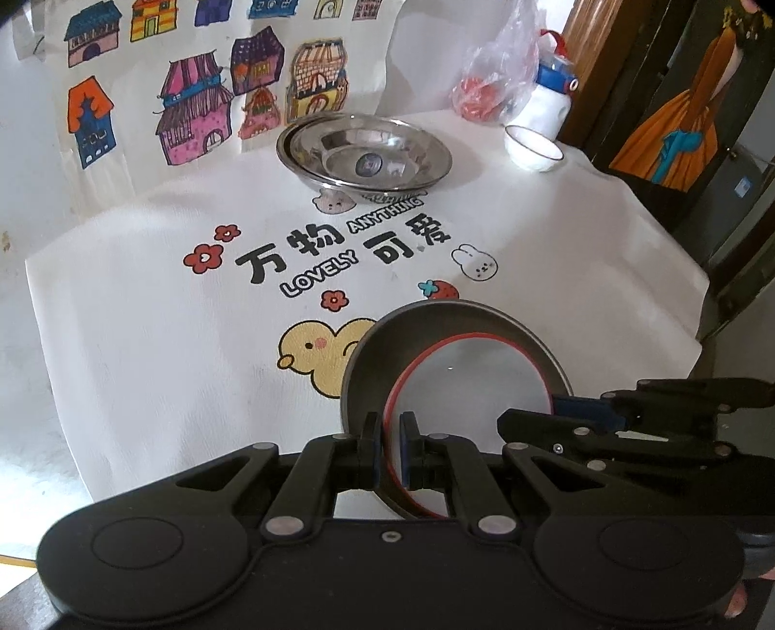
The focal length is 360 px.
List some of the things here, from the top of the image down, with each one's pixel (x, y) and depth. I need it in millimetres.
1. colorful house drawing poster: [257, 61]; 254 mm
2. clear plastic bag: [497, 82]; 402 mm
3. colorful house drawing poster: [319, 83]; 323 mm
4. colorful house drawing poster: [263, 115]; 308 mm
5. colorful house drawing poster: [195, 119]; 260 mm
6. white bowl: [530, 150]; 387 mm
7. stainless steel bowl: [377, 159]; 343 mm

